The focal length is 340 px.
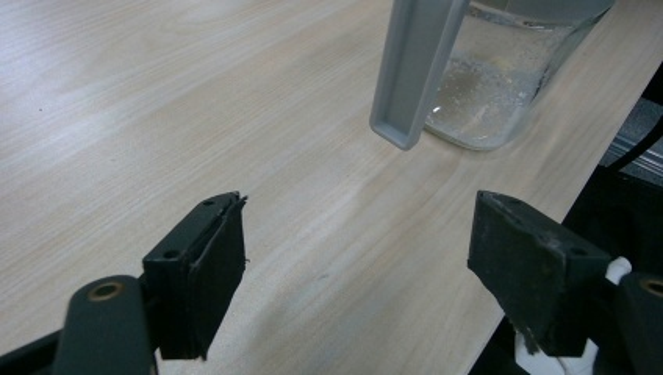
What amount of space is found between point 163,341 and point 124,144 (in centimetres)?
13.6

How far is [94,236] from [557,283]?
16.2 cm

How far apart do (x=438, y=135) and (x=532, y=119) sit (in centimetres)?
6.0

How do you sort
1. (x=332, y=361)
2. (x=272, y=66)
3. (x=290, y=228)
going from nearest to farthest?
(x=332, y=361)
(x=290, y=228)
(x=272, y=66)

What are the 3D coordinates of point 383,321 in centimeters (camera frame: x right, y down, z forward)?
(1.9, 4.9, 12.5)

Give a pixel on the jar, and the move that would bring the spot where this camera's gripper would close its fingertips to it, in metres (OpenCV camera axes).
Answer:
(502, 86), offset (0.062, -0.050, 0.028)

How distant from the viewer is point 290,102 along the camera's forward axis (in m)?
0.192

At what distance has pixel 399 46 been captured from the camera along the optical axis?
118mm

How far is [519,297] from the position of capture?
77 mm

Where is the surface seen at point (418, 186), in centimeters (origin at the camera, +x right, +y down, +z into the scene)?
(4.1, -0.1, 16.0)

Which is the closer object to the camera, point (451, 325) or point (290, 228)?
point (451, 325)

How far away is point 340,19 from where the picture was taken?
0.802ft

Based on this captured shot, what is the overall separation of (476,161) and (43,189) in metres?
0.205

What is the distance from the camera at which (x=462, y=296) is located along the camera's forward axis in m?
0.131

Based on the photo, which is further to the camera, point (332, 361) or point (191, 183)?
point (191, 183)

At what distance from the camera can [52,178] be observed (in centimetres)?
15.7

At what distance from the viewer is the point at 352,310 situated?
0.417ft

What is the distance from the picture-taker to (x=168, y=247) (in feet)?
0.222
